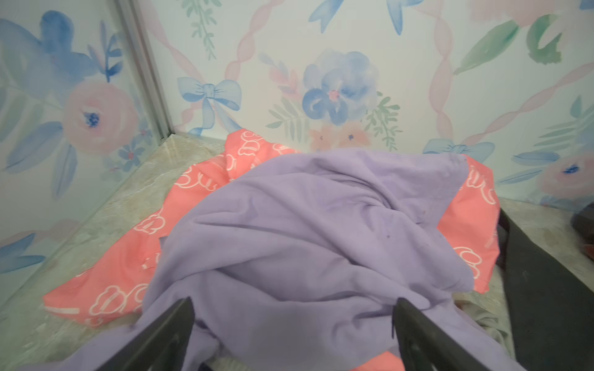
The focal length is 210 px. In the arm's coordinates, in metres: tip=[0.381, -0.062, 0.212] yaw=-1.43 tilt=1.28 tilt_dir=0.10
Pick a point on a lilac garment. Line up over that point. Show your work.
Lilac garment: pixel (321, 240)
Going straight down, the gripper lands at: (276, 352)
Gap right in the image ≈ 0.037 m
Gap up in the image ≈ 0.075 m
Image right, in the arm's axes = (cos(yaw), sin(yaw)) = (cos(-1.43), sin(-1.43)) = (0.140, -0.990)
Image up, in the arm's axes = (-sin(yaw), cos(yaw)) = (0.990, 0.140)
Move = gap right × image right + gap up × image up = 0.037 × (0.140, -0.990) + 0.075 × (0.990, 0.140) = (0.079, -0.026) m
Goal = tip + move = (0.381, -0.062) + (0.079, -0.026) = (0.460, -0.088) m
Distance to move = √(0.079² + (-0.026)²) = 0.083 m
Lined up before the move (within 0.02 m)? 0.083 ≥ 0.02, so no
